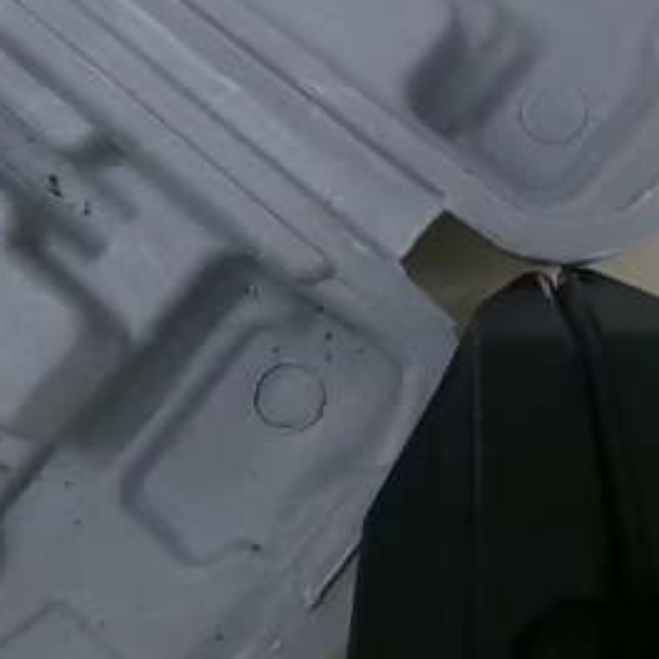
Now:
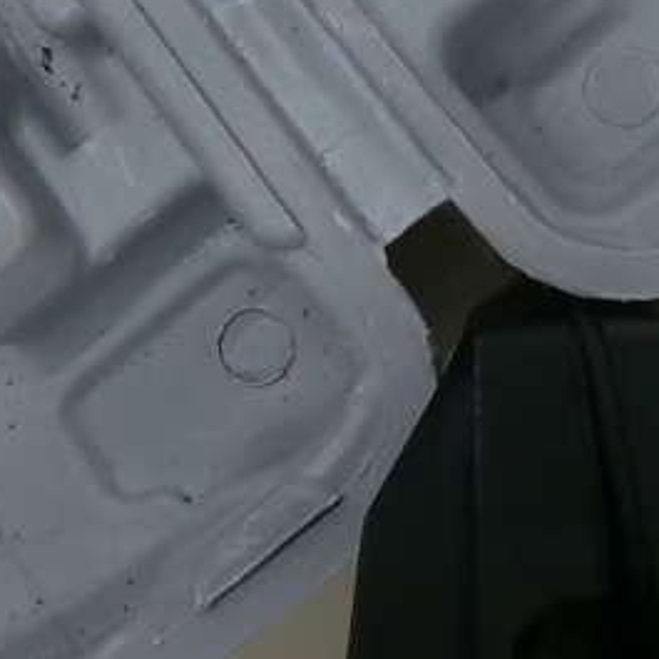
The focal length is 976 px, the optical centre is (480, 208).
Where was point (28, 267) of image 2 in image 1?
moved
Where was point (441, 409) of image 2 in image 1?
on the gripper
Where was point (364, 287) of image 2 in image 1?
moved
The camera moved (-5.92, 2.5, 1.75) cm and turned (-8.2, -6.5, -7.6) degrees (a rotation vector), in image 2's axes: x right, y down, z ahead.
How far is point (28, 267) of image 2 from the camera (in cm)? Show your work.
In image 1: it moved, so can't triangulate
Depth ~ 9.9 cm
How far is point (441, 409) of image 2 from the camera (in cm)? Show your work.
In image 1: it moves with the camera, so can't triangulate
Depth ~ 7.6 cm
